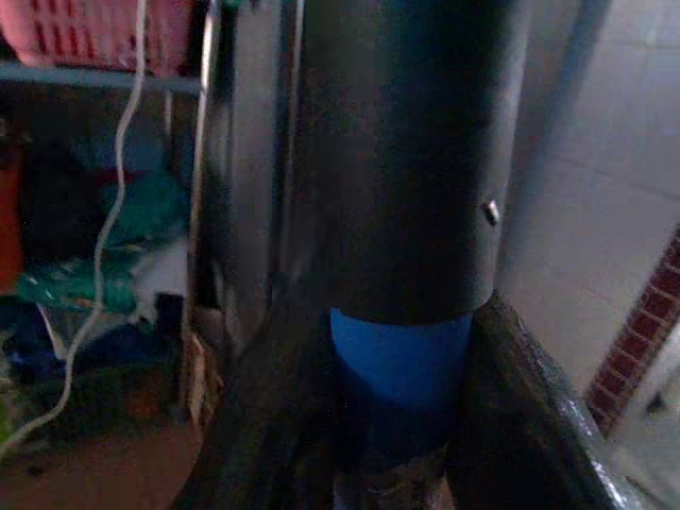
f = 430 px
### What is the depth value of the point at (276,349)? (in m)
0.062

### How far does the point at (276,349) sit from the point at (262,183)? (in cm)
66.3

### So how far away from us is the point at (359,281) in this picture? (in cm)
5.9

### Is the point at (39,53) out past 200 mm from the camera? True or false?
true

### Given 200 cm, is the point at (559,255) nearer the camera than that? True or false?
true

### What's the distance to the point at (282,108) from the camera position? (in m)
0.617

